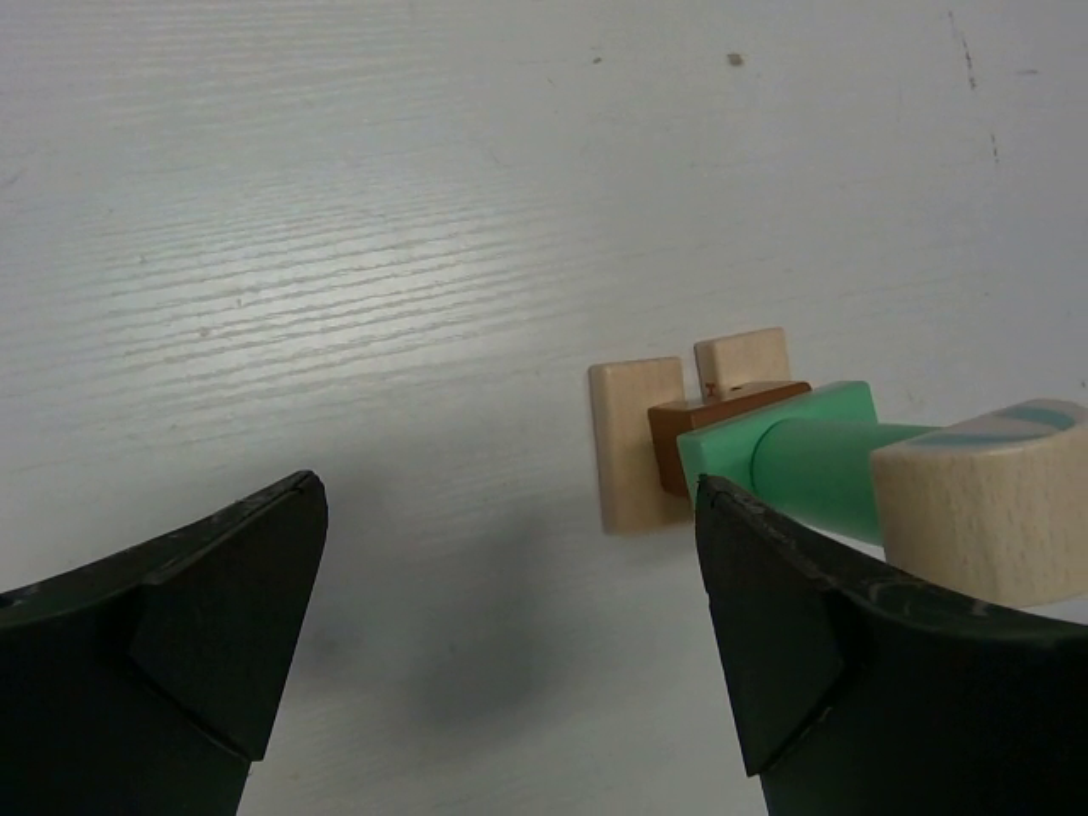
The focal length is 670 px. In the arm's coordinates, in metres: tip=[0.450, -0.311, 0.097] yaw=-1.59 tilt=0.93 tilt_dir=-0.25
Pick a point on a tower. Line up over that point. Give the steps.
Tower: pixel (765, 451)
Spot straight below the gripper: (448, 466)
Gap right in the image ≈ 0.078 m
Gap up in the image ≈ 0.007 m
Image right, in the arm's axes = (cos(yaw), sin(yaw)) = (cos(-1.59), sin(-1.59)) = (-0.019, -1.000)
Image up, in the arm's axes = (-sin(yaw), cos(yaw)) = (1.000, -0.019)
Move = gap right · image right + gap up · image up = 0.078 · (-0.019, -1.000) + 0.007 · (1.000, -0.019) = (0.006, -0.078) m
New position = tip + move = (0.450, -0.311) + (0.006, -0.078) = (0.456, -0.389) m
Length of the move = √(0.006² + (-0.078)²) = 0.078 m
Already lined up (within 0.02 m)? 0.078 ≥ 0.02, so no
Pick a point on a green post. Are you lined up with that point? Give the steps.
Green post: pixel (816, 476)
Spot straight below the gripper: (448, 466)
Gap right in the image ≈ 0.077 m
Gap up in the image ≈ 0.001 m
Image right, in the arm's axes = (cos(yaw), sin(yaw)) = (cos(-1.59), sin(-1.59)) = (-0.019, -1.000)
Image up, in the arm's axes = (-sin(yaw), cos(yaw)) = (1.000, -0.019)
Move = gap right · image right + gap up · image up = 0.077 · (-0.019, -1.000) + 0.001 · (1.000, -0.019) = (0.000, -0.077) m
New position = tip + move = (0.450, -0.311) + (0.000, -0.077) = (0.450, -0.388) m
Length of the move = √(0.000² + (-0.077)²) = 0.077 m
Lined up (within 0.02 m)? 0.077 ≥ 0.02, so no
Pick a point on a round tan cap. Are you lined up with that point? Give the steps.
Round tan cap: pixel (978, 510)
Spot straight below the gripper: (448, 466)
Gap right in the image ≈ 0.072 m
Gap up in the image ≈ -0.001 m
Image right, in the arm's axes = (cos(yaw), sin(yaw)) = (cos(-1.59), sin(-1.59)) = (-0.019, -1.000)
Image up, in the arm's axes = (-sin(yaw), cos(yaw)) = (1.000, -0.019)
Move = gap right · image right + gap up · image up = 0.072 · (-0.019, -1.000) + (-0.001) · (1.000, -0.019) = (-0.002, -0.072) m
New position = tip + move = (0.450, -0.311) + (-0.002, -0.072) = (0.448, -0.383) m
Length of the move = √((-0.002)² + (-0.072)²) = 0.072 m
Lined up (within 0.02 m)? 0.072 ≥ 0.02, so no
